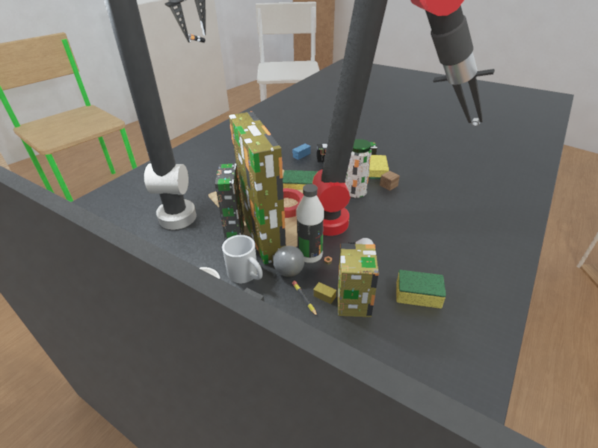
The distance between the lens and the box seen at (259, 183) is 721 mm.
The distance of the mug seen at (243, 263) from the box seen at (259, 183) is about 173 mm.
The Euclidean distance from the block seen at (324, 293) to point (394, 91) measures 1259 mm.
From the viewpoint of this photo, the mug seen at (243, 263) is 778 mm away.
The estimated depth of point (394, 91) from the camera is 1709 mm.
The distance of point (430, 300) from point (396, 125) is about 870 mm.
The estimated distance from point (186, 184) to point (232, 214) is 177 mm.
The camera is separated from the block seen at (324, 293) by 760 mm.
